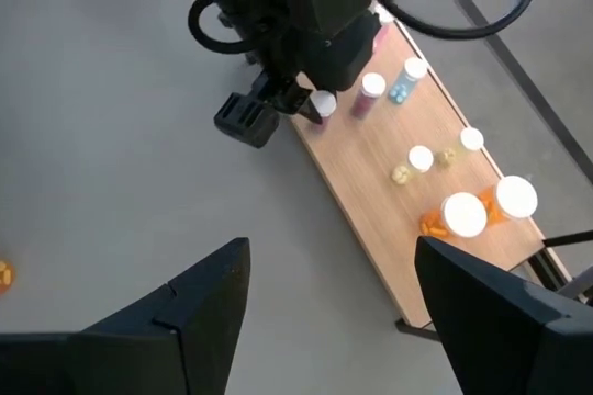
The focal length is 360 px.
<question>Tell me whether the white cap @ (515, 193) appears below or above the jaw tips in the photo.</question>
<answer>above</answer>
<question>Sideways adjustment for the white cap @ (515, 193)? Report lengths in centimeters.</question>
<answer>20.3 to the right</answer>
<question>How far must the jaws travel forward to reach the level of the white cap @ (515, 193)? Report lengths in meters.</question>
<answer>0.247</answer>
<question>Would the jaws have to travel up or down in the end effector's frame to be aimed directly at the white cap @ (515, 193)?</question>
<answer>down</answer>
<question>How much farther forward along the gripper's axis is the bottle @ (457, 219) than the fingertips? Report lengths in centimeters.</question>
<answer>22.3</answer>
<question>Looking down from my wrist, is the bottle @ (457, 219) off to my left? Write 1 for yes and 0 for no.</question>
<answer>0</answer>
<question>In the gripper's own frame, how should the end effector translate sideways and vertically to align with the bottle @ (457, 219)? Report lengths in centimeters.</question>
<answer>13.6 to the right and 8.7 down</answer>
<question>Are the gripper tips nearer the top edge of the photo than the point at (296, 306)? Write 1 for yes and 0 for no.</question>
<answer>1</answer>
